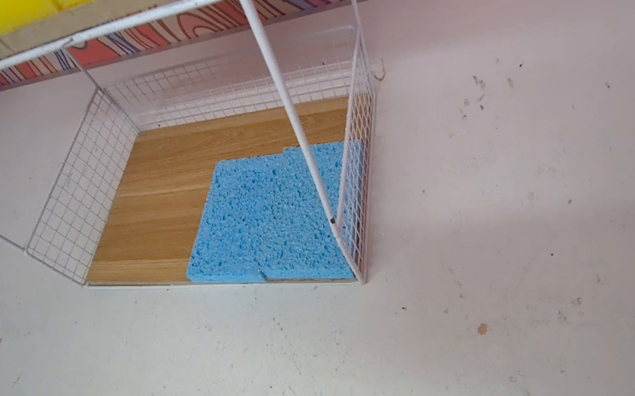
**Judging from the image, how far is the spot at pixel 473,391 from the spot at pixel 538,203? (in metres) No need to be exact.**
approximately 0.15 metres

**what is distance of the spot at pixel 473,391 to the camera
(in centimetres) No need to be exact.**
approximately 28 centimetres

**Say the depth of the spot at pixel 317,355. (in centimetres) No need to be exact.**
approximately 32 centimetres

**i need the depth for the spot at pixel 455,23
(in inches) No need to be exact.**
approximately 19 inches

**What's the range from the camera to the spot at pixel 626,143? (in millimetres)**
approximately 345 millimetres

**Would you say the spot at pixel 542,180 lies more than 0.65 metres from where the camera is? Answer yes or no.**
no

